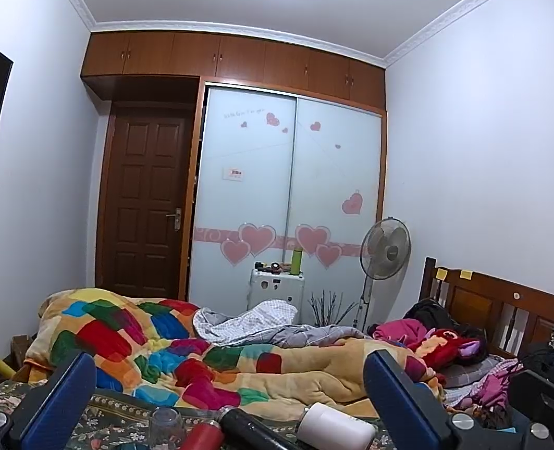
[INFO] viewer distance to the black flask near (267, 445) (metres): 0.44
[INFO] viewer distance to the multicoloured quilt near (177, 343) (metres): 1.05
[INFO] viewer distance to the white cup near (336, 432) (metres): 0.47
[INFO] viewer distance to the spot at (360, 396) (metres): 0.85
[INFO] viewer distance to the spot at (166, 214) (metres): 2.88
[INFO] viewer distance to the spot at (209, 207) (metres): 2.38
